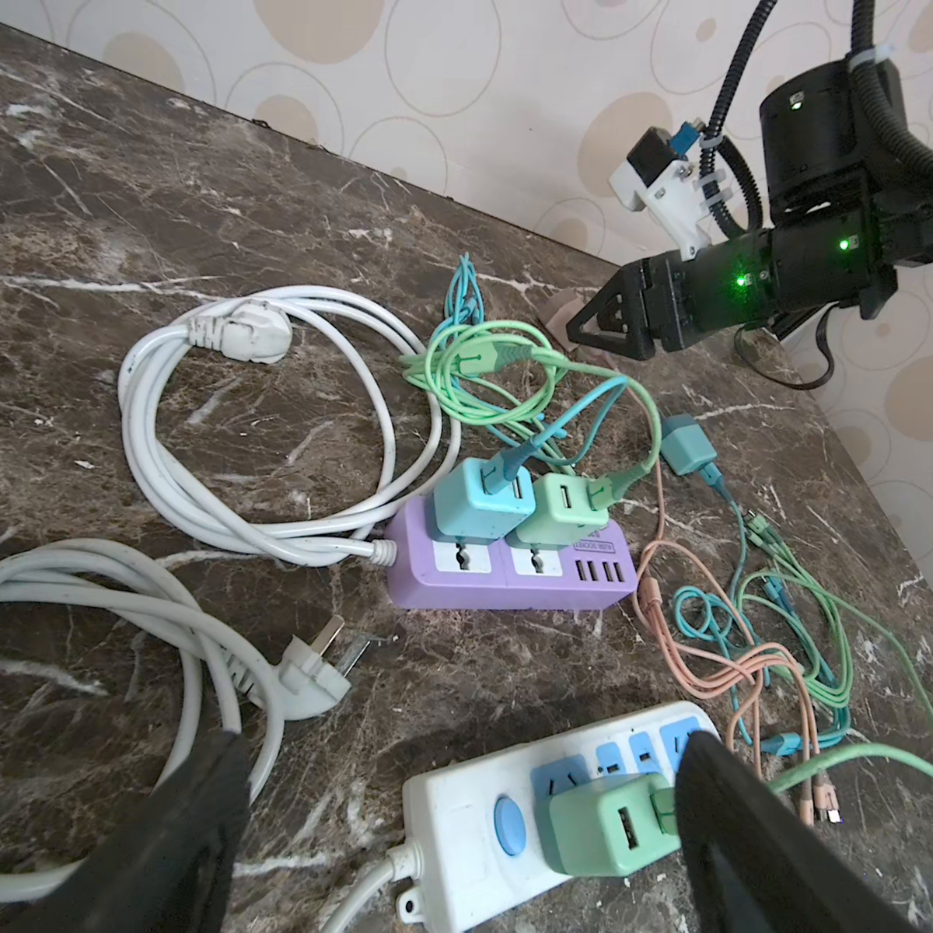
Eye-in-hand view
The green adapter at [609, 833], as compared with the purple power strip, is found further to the right in the image.
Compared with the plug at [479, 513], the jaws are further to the left in the image.
